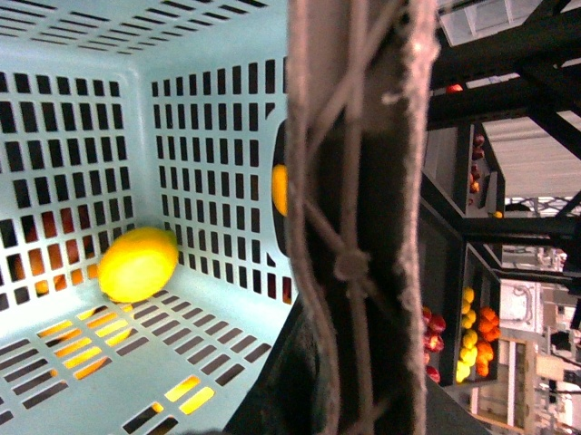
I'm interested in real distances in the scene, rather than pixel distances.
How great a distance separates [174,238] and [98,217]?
0.066 m

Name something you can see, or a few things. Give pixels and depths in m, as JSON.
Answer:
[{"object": "yellow lemon", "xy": [138, 264], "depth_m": 0.300}]

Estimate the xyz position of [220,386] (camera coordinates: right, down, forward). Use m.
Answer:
(-0.048, 0.112, 0.245)

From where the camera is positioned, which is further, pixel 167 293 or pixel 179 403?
pixel 167 293

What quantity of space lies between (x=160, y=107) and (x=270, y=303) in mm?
190

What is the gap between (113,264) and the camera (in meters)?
0.294

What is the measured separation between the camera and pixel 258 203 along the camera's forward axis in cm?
28.1

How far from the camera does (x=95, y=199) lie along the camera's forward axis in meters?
0.302

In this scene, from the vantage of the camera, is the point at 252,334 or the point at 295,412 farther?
the point at 252,334

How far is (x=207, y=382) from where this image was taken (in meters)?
0.246

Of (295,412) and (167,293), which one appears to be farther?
(167,293)

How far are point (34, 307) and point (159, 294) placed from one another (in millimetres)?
98

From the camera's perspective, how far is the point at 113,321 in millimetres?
296

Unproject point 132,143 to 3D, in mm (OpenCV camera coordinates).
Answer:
(-139, -70, 319)

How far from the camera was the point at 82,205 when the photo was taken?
0.293m

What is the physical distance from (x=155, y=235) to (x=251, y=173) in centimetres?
11.0

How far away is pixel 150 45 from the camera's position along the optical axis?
0.852 feet

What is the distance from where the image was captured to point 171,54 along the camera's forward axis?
0.896 ft
